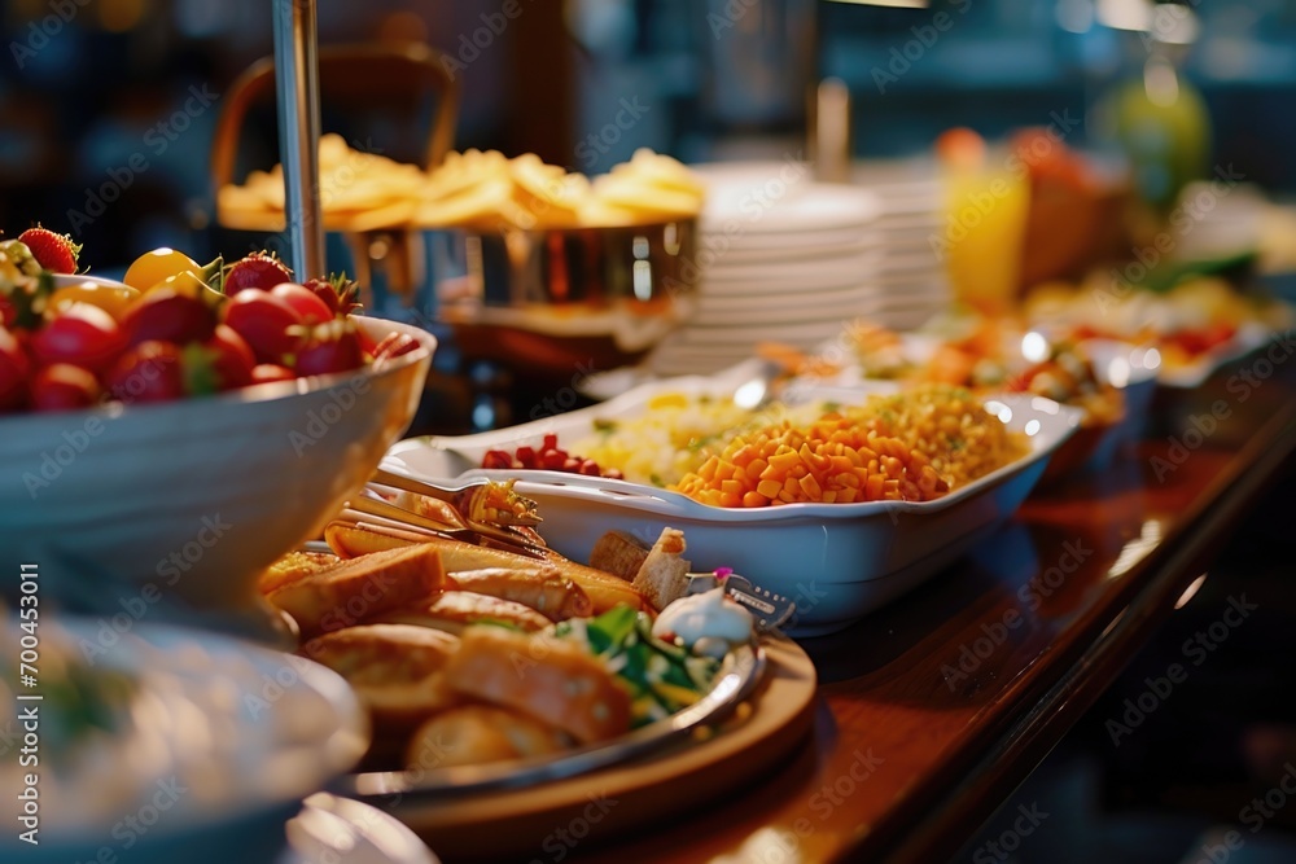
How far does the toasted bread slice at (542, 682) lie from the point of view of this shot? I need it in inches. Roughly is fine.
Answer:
Somewhere near 31 inches.
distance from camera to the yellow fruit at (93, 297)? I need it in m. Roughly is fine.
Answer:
It's 0.83 meters away.
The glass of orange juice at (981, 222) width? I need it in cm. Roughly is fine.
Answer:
Somewhere near 8 centimeters.
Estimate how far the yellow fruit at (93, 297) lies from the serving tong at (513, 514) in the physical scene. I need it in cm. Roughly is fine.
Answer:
About 23 centimeters.
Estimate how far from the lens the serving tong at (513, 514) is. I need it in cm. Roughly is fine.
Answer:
Its depth is about 97 centimeters.
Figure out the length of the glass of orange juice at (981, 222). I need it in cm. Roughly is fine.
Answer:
Around 17 centimeters long.
